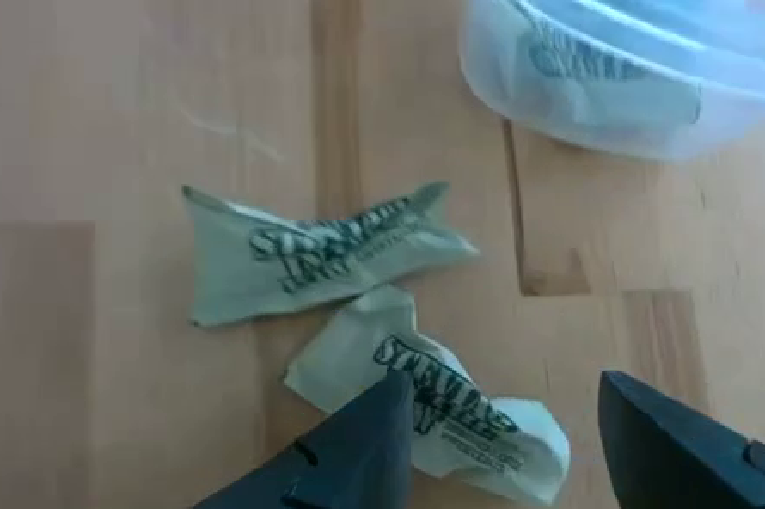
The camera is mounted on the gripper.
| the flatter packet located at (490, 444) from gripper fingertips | 10 millimeters. |
